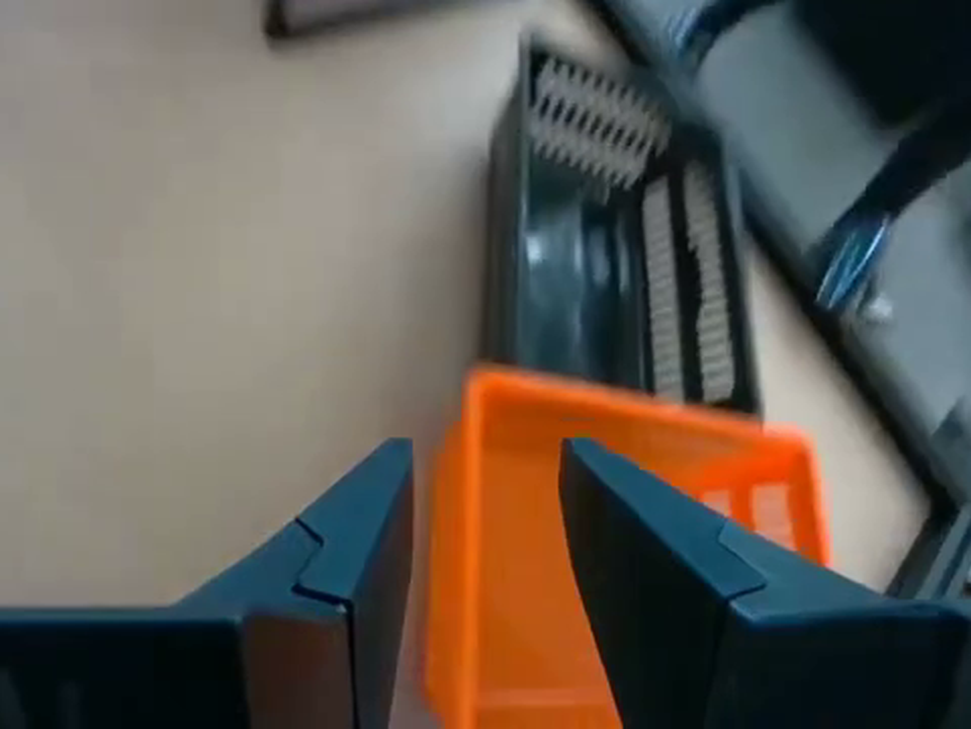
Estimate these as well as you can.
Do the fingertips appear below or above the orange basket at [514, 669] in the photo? above
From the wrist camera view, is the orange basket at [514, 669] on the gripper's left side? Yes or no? no
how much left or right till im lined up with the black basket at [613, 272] 2.6 in right
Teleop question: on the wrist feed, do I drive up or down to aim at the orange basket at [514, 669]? down
